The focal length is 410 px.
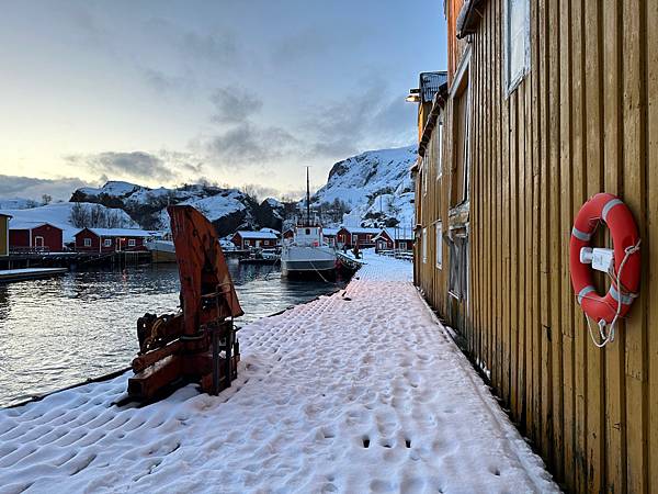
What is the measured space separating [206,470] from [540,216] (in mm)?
3107

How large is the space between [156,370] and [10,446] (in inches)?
52.9

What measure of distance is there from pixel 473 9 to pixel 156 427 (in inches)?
233

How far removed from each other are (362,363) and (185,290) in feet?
8.41

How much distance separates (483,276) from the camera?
5.24m

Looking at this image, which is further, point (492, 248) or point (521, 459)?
point (492, 248)

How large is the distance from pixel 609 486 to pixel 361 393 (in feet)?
8.79

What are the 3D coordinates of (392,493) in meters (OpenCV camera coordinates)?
(0.41, 1.61, 2.69)

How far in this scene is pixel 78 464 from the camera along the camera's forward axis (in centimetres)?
315

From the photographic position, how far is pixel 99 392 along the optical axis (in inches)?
187

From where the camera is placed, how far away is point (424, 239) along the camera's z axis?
13133mm

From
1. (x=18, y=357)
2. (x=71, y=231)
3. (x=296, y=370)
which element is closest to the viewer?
(x=296, y=370)

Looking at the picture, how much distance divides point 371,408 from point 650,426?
8.71 ft

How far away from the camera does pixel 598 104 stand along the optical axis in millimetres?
2215

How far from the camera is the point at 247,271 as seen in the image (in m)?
42.7

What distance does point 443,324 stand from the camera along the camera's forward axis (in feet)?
27.0

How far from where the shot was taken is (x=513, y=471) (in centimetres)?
288

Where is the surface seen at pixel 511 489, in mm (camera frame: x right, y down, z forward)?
(1191, 1578, 2684)

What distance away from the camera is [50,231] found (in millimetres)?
56688

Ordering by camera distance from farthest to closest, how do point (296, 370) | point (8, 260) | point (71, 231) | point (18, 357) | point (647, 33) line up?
point (71, 231), point (8, 260), point (18, 357), point (296, 370), point (647, 33)

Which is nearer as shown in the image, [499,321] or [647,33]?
[647,33]

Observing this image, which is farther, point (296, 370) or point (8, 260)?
point (8, 260)

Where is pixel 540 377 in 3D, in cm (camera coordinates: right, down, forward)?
(160, 99, 312)
